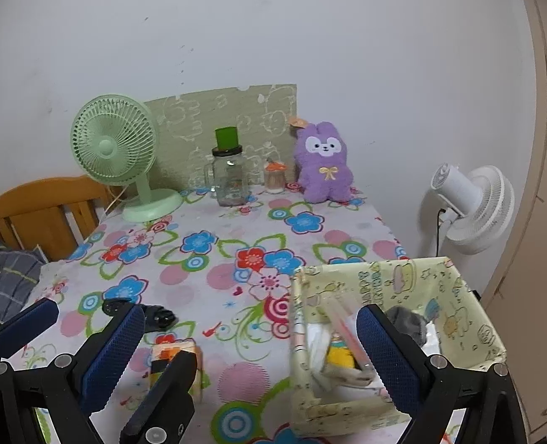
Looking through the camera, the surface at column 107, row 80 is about 55.3 centimeters away.
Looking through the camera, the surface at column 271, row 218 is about 56.3 centimeters away.
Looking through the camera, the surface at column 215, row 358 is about 27.0 centimeters away.
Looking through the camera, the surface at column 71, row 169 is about 66.5 centimeters away.
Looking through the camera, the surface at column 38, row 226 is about 72.2 centimeters away.
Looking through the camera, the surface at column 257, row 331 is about 30.8 centimeters away.
